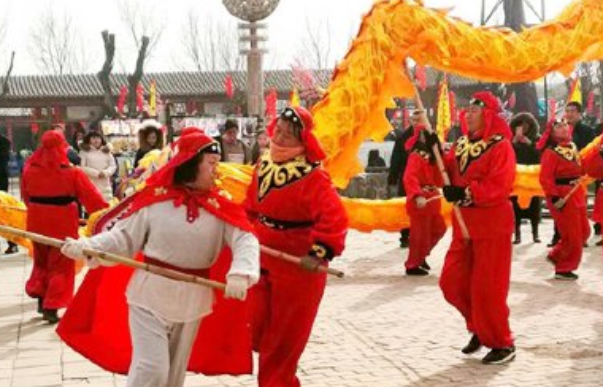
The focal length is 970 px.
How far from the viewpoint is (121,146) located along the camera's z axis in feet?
72.4

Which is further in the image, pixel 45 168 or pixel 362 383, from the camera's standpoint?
pixel 45 168

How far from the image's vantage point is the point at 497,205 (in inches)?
258

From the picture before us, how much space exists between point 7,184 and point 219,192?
32.3 feet

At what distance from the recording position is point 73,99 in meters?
41.6

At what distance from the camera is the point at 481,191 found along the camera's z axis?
21.3 feet

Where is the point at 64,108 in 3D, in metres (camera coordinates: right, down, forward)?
(-10.11, -3.61, 41.71)

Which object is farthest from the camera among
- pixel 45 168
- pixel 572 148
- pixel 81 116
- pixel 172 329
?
pixel 81 116

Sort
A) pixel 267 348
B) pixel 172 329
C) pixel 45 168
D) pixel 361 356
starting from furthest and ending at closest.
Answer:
pixel 45 168 → pixel 361 356 → pixel 267 348 → pixel 172 329

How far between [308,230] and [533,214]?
8.54 meters

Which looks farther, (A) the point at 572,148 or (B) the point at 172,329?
(A) the point at 572,148

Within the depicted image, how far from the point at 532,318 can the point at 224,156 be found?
15.2 feet

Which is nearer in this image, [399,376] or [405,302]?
[399,376]

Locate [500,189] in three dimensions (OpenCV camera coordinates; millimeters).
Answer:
(1352, -27, 6548)

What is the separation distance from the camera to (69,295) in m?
8.11

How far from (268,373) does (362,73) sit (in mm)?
4634

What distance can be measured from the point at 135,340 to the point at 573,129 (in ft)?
29.9

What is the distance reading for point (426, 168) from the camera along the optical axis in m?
10.2

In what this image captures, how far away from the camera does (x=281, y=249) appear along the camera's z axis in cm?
552

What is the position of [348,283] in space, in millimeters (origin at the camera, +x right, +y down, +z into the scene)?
(498, 953, 10265)

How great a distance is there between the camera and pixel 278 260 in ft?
18.0

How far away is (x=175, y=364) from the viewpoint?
4.68 metres

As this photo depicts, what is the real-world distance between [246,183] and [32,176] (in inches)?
70.5
